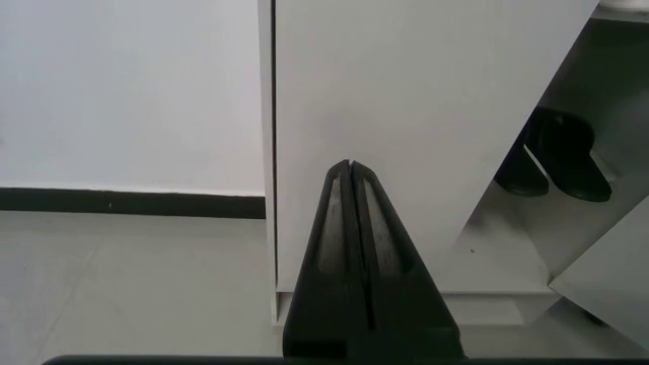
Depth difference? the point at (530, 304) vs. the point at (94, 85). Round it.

It's 8 centimeters farther away.

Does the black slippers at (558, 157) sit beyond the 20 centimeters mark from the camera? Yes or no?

yes

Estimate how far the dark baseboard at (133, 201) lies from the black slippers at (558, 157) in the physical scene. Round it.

78 centimeters

